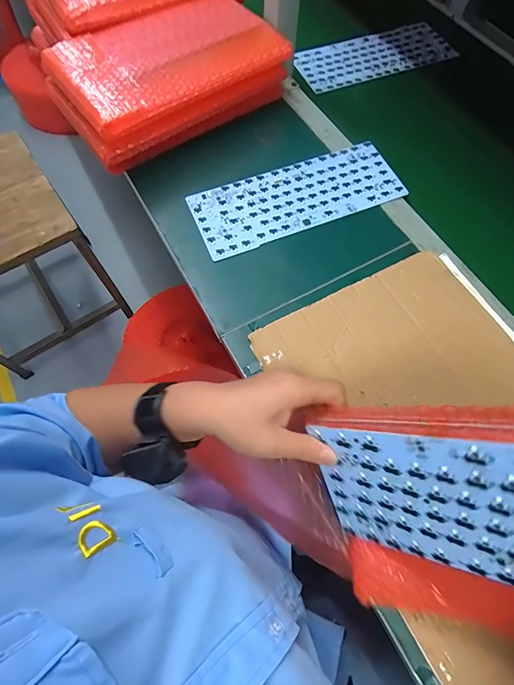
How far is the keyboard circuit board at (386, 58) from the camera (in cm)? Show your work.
Edge pixels: (299, 74), (445, 40)
Physical size ≈ 28.7 cm
Size in the image = √((445 - 299)² + (74 - 40)²) = 150 px
Focal length ≈ 360 px
Depth = focal length × physical size / size in the image = 360 × 28.7 / 150 = 68.9 cm
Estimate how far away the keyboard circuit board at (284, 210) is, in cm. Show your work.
Edge pixels: (198, 230), (390, 169)
Physical size ≈ 29.9 cm
Size in the image = √((390 - 198)² + (230 - 169)²) = 201 px
Depth = focal length × physical size / size in the image = 360 × 29.9 / 201 = 53.6 cm
